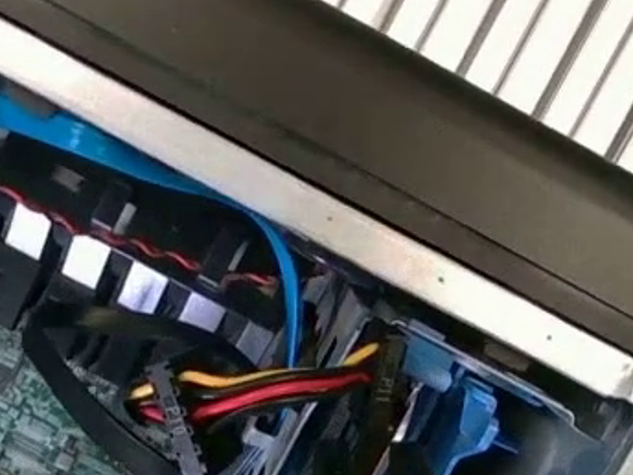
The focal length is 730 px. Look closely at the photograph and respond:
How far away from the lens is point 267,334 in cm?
23.1

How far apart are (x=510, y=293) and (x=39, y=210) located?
0.478ft

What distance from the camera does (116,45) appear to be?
0.514ft

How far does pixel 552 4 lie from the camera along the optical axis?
1.095ft

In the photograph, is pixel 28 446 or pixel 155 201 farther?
pixel 28 446

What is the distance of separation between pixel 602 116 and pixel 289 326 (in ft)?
0.652

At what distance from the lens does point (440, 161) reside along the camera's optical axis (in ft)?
0.521

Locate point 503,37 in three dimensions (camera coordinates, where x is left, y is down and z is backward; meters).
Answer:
(-0.086, -0.091, -0.334)

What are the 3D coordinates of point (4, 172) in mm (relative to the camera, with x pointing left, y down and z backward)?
(97, -20, -226)

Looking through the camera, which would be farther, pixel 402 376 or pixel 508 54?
pixel 508 54

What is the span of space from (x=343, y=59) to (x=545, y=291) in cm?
6.8

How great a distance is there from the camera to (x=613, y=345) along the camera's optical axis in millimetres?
163

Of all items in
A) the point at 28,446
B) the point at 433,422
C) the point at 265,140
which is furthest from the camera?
the point at 28,446

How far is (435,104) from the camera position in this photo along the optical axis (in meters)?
0.160

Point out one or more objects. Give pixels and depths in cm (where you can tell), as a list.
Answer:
- blue cable (80, 129)
- disk (468, 424): 19.6 cm

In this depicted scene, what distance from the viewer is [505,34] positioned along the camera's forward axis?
33.4 centimetres

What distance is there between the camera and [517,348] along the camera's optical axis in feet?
0.532
